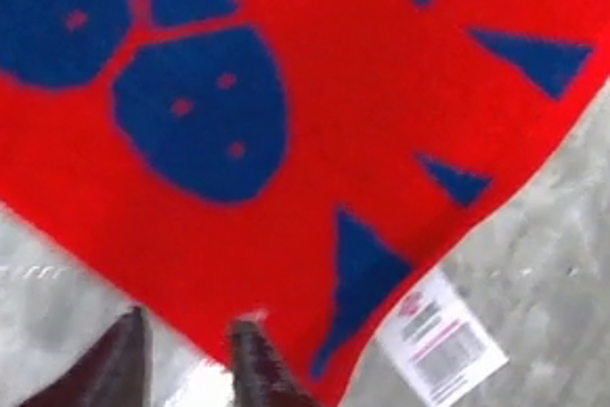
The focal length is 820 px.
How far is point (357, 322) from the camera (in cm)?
26.3
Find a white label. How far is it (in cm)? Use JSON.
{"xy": [437, 343], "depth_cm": 26.7}
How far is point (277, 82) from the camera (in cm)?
24.7
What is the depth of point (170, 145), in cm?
24.8
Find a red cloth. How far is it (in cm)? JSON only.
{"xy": [250, 3], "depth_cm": 24.2}
